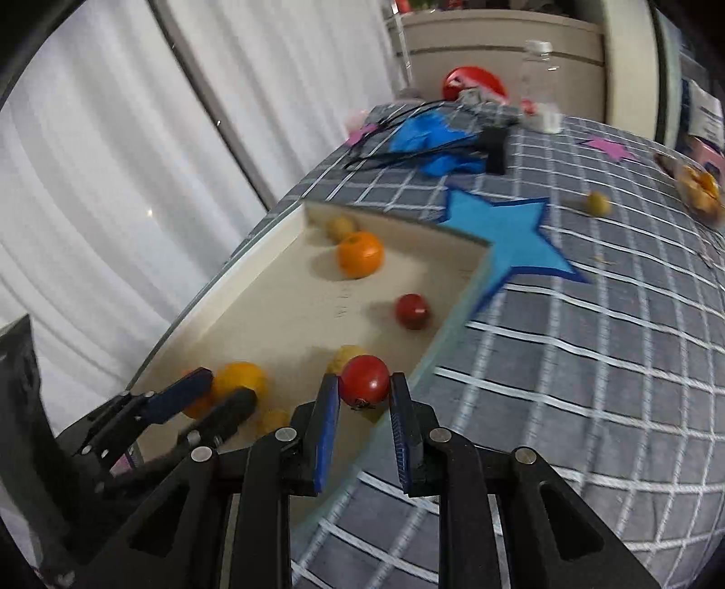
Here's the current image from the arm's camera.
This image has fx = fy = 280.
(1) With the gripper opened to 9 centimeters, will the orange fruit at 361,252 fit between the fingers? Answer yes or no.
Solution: Yes
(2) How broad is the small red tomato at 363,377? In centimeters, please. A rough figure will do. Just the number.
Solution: 2
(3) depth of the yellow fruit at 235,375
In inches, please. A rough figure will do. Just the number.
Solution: 6
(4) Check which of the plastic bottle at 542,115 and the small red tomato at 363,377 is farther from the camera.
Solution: plastic bottle
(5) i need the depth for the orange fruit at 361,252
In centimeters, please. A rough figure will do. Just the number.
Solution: 20
